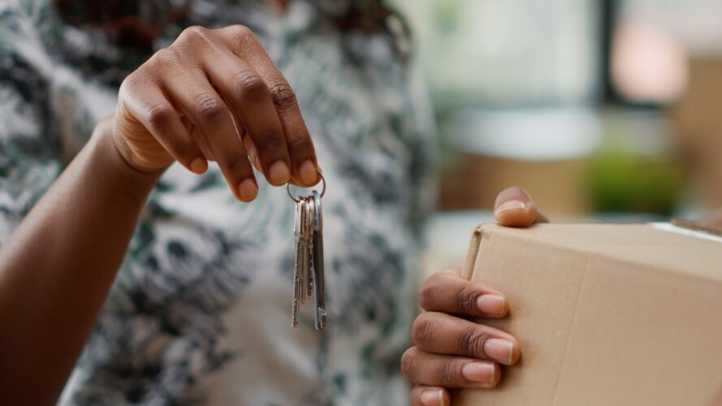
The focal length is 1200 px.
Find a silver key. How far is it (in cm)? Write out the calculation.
Position in the image: (309, 256)
Edges: (317, 329), (320, 174)
Size in the image = √((320 - 317)² + (329 - 174)²) = 155 px
True size ≈ 7.3 cm
Distance = focal length × true size / size in the image = 1200 × 7.3 / 155 = 56.5 cm
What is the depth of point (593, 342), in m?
0.520
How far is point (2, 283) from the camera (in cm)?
62.9
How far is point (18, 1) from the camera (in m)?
0.706
